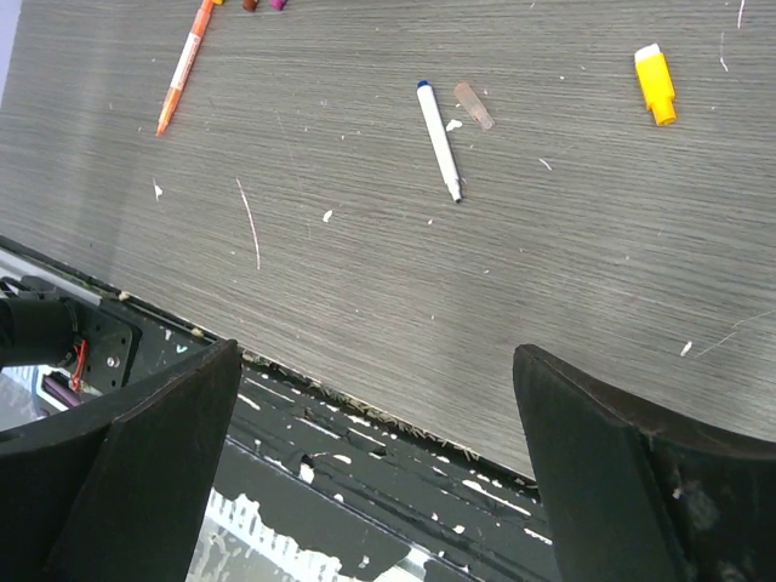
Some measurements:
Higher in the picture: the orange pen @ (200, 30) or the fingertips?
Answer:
The orange pen @ (200, 30)
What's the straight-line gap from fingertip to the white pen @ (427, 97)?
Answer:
About 214 millimeters
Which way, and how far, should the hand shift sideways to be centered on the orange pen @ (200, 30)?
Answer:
Left by 155 millimeters
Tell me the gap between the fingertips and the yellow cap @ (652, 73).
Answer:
About 214 millimeters
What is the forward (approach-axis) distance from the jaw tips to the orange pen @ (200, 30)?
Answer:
About 357 millimeters
